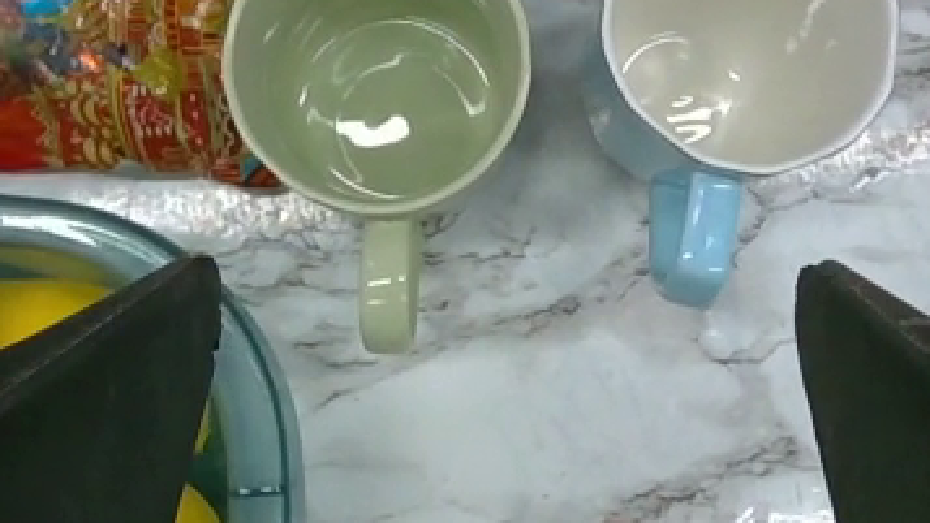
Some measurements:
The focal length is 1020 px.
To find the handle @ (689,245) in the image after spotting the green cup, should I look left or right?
right
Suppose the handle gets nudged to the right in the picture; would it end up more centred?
no
